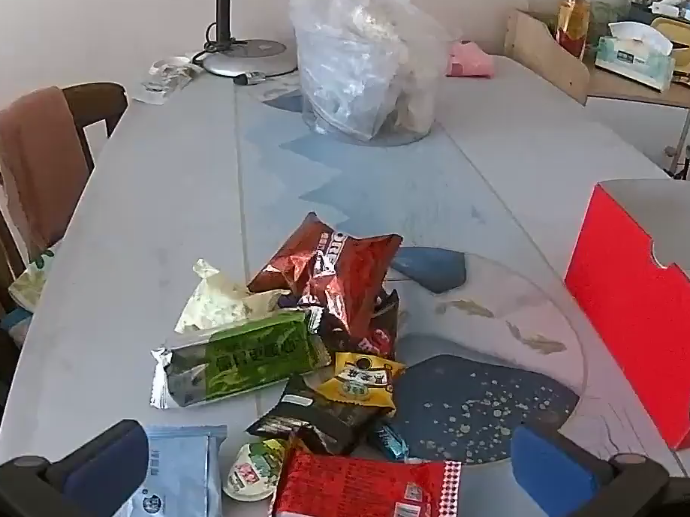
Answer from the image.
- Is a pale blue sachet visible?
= Yes.
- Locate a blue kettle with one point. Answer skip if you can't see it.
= skip
